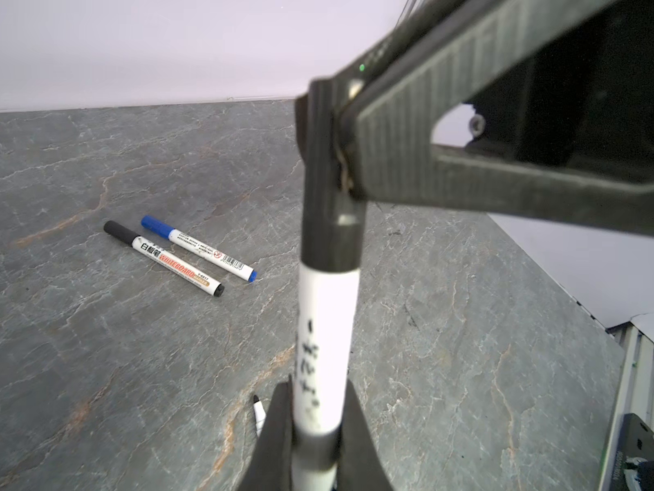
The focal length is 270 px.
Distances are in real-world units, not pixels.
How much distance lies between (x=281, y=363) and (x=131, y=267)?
0.179 m

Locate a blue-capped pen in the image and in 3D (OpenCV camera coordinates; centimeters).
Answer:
(201, 248), at (-13.9, 0.3, 29.5)

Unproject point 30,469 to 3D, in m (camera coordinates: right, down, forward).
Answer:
(-0.202, 0.142, 0.174)

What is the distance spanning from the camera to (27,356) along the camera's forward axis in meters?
0.203

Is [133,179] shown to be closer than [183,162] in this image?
Yes

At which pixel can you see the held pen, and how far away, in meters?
(327,340), 0.060 meters

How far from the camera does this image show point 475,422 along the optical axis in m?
0.324

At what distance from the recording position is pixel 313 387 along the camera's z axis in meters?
0.064

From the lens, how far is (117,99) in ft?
1.273

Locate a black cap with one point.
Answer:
(329,203)

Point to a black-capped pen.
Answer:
(163, 257)

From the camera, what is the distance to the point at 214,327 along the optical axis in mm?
269

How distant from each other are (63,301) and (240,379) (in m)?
0.172

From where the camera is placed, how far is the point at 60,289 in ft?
0.770

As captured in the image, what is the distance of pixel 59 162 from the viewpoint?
0.980 ft

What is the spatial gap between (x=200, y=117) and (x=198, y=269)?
0.908 feet

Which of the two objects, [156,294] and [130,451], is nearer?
[130,451]

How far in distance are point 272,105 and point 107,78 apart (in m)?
0.266

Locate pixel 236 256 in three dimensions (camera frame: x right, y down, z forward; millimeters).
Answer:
(-108, 12, 321)

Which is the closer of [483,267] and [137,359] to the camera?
[137,359]

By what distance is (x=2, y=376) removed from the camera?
19.1 cm
